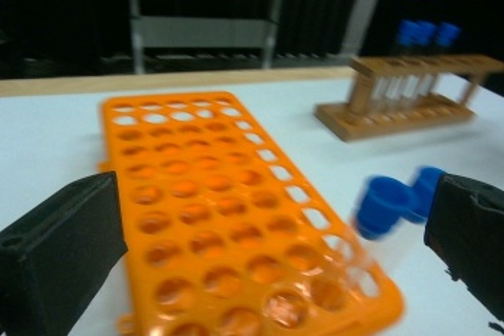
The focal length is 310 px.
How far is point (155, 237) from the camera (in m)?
0.161
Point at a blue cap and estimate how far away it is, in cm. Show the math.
Pixel: (388, 198)
Edges: (356, 227), (404, 184)
Span in the image = sqrt((404 - 356)**2 + (227 - 184)**2) = 64 px
True span ~ 2.2 cm
Depth = focal length * true span / span in the image = 310 * 2.2 / 64 = 10.7 cm
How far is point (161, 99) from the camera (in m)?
0.282
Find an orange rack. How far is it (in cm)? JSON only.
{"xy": [253, 272], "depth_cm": 15.5}
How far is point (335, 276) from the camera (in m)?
0.157
